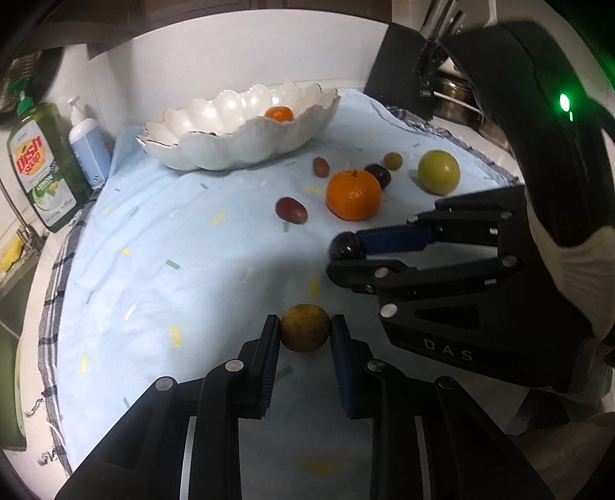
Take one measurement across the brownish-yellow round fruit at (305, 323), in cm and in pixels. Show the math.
True span: about 2.5 cm
Edge pixels: (305, 304), (305, 352)
Span in the image = 352 - 304 = 48 px
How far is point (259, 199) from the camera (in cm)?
21.6
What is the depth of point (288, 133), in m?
0.217
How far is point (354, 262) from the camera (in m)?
0.137
